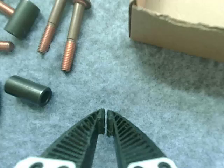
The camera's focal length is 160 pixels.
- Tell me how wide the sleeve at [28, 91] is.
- Best guess: 1.5 cm.
